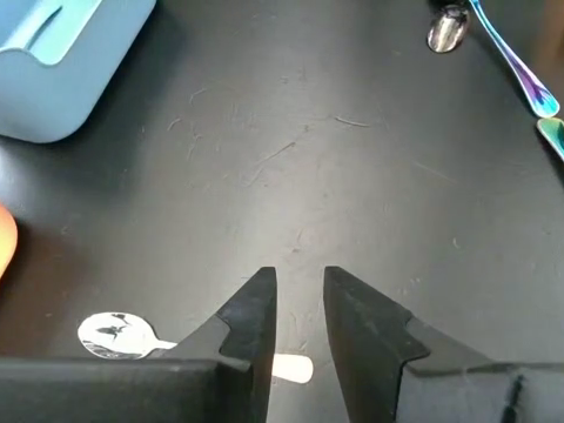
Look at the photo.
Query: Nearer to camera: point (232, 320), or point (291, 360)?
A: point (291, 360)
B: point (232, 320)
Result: B
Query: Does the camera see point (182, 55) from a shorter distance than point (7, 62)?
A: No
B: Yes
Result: A
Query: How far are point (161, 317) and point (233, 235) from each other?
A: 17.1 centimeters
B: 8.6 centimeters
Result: B
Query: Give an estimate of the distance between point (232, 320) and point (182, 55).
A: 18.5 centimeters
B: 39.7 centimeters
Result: B
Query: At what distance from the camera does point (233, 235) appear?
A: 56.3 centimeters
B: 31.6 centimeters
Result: B
